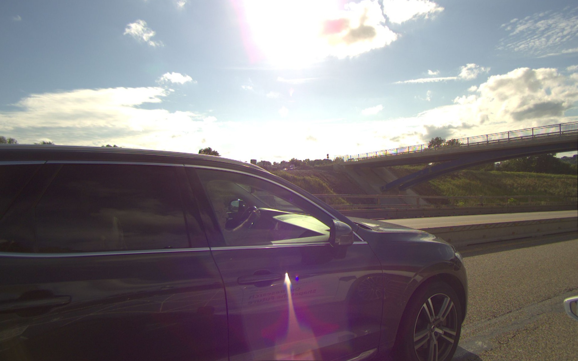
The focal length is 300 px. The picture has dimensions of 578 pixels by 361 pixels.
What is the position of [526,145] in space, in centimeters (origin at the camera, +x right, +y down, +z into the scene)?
(2916, -450, 3682)

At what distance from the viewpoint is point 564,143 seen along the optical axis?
1322 inches

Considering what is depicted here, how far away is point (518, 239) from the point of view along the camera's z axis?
824 cm

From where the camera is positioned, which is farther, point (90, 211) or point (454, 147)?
point (454, 147)

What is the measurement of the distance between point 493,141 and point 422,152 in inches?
418

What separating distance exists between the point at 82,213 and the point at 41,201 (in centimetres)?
68

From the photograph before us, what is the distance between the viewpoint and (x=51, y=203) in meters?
1.46

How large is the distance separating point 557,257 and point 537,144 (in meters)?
38.7

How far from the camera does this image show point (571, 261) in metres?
5.95

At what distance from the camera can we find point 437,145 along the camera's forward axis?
47545mm

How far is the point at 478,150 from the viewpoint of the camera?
42.0 meters

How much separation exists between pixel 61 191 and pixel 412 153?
169 feet

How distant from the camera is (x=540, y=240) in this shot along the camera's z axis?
8.01 metres

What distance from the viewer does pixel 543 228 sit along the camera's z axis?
31.6ft

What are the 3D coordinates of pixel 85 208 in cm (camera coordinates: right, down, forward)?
(-145, 18, 208)

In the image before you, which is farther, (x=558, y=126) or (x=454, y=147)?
(x=454, y=147)

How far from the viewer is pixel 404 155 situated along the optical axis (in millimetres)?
49875

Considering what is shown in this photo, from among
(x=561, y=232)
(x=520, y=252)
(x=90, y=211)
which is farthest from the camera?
(x=561, y=232)

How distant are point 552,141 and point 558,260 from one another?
38465 mm

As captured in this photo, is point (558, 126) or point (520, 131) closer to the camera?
point (558, 126)

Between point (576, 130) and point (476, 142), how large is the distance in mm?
10830

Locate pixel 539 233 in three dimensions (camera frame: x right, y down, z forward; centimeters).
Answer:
(771, 152, 920)

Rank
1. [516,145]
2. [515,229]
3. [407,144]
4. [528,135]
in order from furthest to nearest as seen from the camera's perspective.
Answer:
[407,144], [516,145], [528,135], [515,229]
